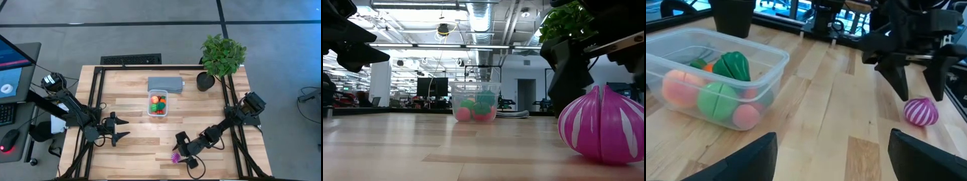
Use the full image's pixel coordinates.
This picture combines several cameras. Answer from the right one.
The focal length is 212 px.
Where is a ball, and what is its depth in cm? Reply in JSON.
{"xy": [921, 111], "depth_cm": 35.6}
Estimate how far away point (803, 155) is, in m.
0.268
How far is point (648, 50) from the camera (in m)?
0.268
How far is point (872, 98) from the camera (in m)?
0.431
